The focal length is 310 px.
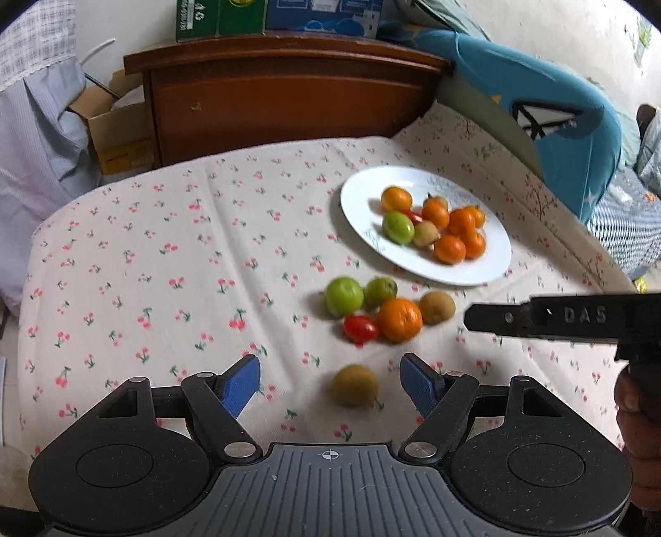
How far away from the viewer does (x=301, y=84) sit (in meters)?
0.370

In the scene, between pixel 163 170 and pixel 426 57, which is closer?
pixel 163 170

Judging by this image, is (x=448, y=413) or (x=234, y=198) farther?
(x=234, y=198)

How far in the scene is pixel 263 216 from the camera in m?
0.302

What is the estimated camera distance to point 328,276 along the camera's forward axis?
0.262m

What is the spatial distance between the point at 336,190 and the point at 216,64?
0.238 m

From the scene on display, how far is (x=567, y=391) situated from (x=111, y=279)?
42.1 cm

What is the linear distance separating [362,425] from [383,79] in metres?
0.465

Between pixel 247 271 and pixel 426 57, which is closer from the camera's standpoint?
pixel 247 271

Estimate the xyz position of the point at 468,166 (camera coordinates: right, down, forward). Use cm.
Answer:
(20.2, -17.5, 39.9)

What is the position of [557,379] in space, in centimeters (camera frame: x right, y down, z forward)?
(20.3, 8.5, 21.3)

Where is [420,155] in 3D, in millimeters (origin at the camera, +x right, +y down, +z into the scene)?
(143, -207, 451)

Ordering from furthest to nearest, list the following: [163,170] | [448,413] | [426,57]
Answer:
[426,57]
[163,170]
[448,413]

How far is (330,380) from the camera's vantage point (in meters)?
0.201

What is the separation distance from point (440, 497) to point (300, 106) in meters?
0.470

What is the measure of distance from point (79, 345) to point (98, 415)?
182 mm

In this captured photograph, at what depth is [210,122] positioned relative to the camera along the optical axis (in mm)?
369

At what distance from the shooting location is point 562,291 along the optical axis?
29.4cm

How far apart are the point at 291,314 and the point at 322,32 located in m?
0.595

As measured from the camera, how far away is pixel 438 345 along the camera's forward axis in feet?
0.753

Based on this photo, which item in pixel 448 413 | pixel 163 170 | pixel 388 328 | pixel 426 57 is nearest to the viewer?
pixel 448 413

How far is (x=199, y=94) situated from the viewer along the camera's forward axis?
33.0 cm

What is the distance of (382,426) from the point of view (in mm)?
183
